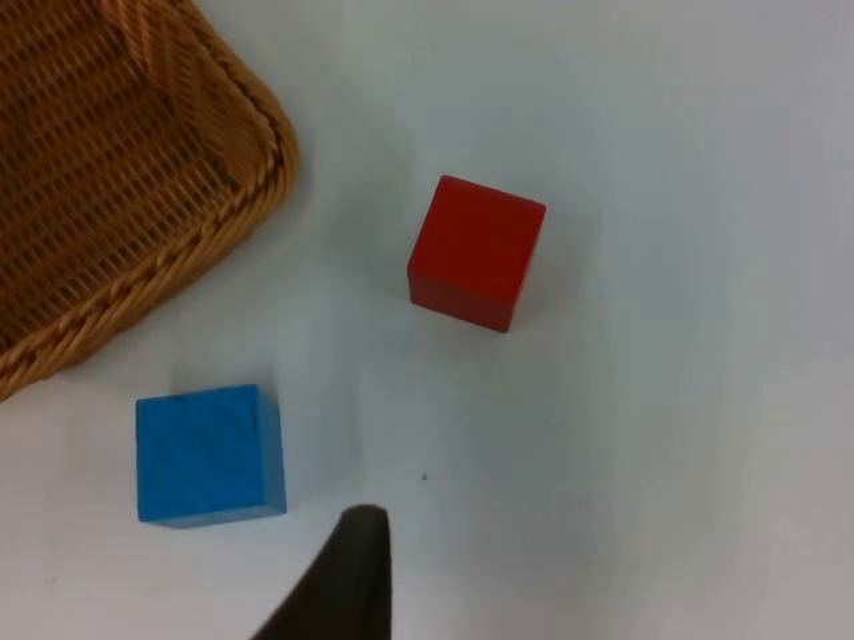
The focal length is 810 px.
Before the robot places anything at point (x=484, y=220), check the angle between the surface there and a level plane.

0°

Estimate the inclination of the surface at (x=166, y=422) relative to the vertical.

89°

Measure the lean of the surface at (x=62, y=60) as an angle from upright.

88°

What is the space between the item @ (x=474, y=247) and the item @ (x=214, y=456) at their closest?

7.9 cm

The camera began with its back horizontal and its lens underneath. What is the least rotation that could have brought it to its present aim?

19°

